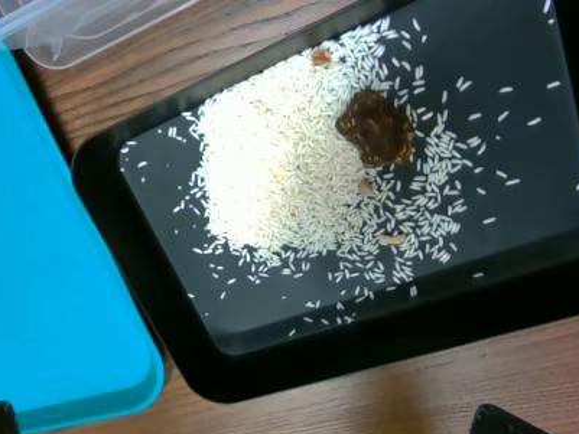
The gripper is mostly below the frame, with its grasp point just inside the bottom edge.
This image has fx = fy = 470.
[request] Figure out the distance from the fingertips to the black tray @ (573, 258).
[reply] 10 inches
